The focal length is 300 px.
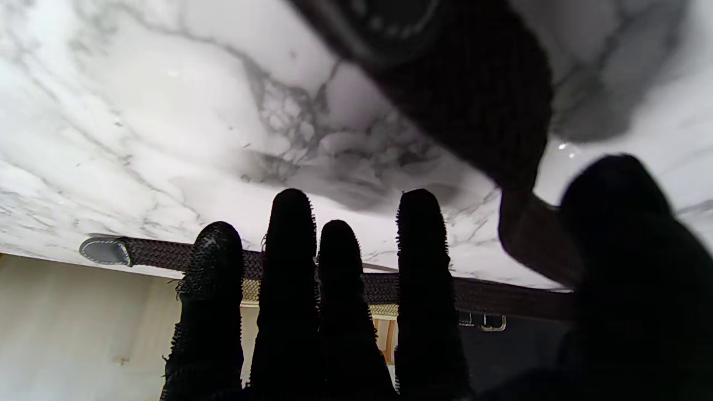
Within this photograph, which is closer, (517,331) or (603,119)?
(603,119)

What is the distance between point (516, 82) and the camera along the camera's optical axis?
7.9cm

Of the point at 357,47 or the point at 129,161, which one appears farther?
the point at 129,161

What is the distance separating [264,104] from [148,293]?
1.740ft

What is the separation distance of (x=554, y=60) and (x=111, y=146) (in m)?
0.156

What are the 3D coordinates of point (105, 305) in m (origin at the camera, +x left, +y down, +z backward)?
(0.370, 0.154, -0.456)

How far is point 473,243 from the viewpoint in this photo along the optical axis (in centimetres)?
20.6

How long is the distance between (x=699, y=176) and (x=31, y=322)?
0.663 m

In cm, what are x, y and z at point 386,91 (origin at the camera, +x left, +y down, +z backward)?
(-1.0, -3.2, -8.6)

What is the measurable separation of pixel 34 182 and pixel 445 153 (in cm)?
21.4

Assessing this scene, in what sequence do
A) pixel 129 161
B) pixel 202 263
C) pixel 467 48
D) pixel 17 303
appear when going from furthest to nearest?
pixel 17 303 > pixel 129 161 > pixel 202 263 > pixel 467 48

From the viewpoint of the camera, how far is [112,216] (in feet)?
0.679

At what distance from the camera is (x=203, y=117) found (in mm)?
103

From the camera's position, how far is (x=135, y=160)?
0.433 feet

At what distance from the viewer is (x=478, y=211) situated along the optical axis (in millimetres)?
158

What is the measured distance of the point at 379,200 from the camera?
0.153 m

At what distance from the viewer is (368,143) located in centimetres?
10.9

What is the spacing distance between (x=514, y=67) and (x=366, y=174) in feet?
0.223

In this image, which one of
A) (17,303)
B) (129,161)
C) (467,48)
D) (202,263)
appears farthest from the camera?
(17,303)

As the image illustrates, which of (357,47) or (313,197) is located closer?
(357,47)

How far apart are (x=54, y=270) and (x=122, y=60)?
54.8 cm

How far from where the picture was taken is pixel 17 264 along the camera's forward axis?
438 millimetres

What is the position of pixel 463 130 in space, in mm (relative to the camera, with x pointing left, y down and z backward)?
(-37, -24, -99)
